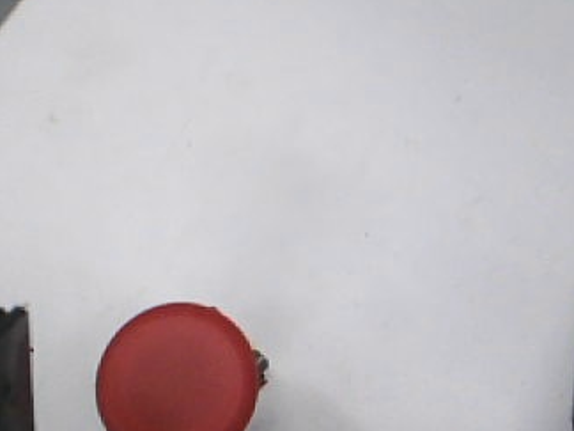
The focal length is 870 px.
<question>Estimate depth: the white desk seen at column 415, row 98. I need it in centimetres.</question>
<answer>31.2 cm</answer>
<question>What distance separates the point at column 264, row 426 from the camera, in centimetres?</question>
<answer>28.2 cm</answer>
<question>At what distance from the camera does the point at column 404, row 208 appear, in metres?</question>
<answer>0.302 m</answer>
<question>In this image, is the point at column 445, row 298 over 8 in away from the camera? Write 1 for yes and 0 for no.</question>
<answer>1</answer>
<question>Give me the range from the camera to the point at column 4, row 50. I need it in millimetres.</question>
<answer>309 mm</answer>
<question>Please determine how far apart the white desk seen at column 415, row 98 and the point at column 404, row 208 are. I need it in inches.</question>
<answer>1.6 in</answer>
